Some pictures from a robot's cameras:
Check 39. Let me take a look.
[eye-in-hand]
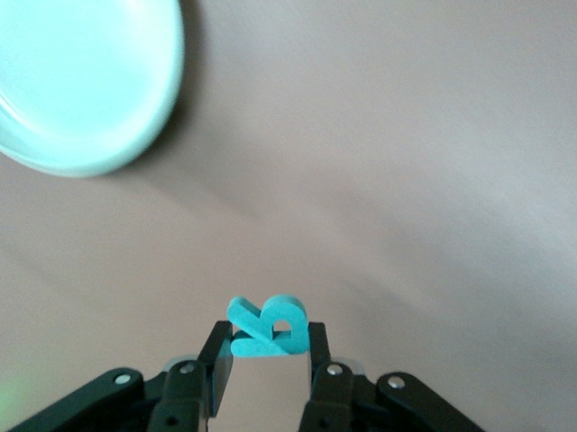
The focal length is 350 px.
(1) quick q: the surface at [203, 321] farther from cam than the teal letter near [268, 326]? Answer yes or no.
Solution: yes
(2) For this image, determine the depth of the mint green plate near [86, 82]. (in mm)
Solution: around 260 millimetres
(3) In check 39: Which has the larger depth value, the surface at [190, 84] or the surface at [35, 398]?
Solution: the surface at [35, 398]
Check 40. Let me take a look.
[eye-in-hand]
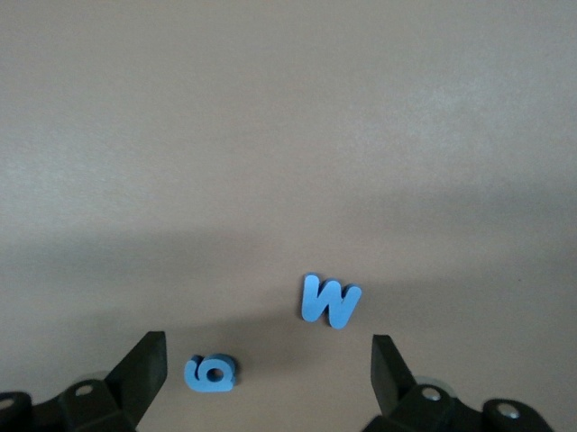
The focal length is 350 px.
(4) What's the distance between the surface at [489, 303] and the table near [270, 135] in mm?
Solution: around 191 millimetres
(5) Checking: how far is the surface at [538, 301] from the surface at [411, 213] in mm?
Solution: around 111 millimetres
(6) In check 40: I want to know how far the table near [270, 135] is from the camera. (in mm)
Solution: around 230 millimetres
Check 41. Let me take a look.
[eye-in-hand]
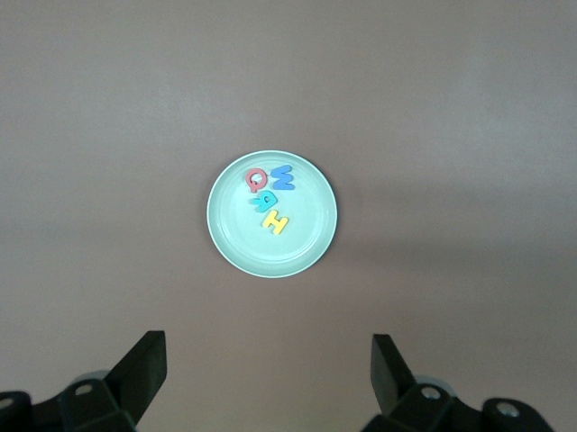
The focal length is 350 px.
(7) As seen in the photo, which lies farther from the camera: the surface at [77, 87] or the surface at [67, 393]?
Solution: the surface at [77, 87]
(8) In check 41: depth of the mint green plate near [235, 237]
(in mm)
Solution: around 565 millimetres
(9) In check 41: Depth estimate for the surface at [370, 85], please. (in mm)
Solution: around 525 millimetres
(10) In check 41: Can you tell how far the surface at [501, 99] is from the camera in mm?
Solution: around 528 millimetres
